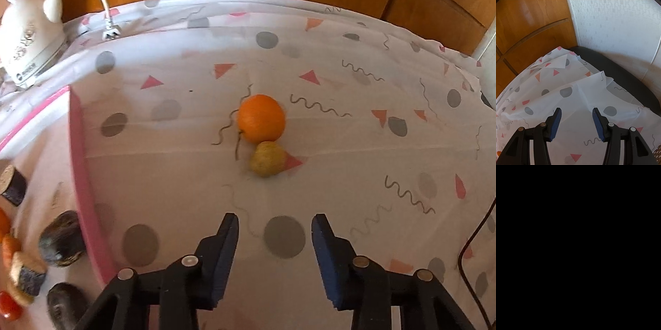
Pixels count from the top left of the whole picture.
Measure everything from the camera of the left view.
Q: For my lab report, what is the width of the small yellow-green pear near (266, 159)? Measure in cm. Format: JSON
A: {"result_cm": 2.7}
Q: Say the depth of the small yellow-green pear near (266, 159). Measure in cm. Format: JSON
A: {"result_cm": 16.0}
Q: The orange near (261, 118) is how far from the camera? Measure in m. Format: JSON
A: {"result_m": 0.165}
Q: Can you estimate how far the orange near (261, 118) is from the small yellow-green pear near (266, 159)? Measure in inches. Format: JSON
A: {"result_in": 1.3}
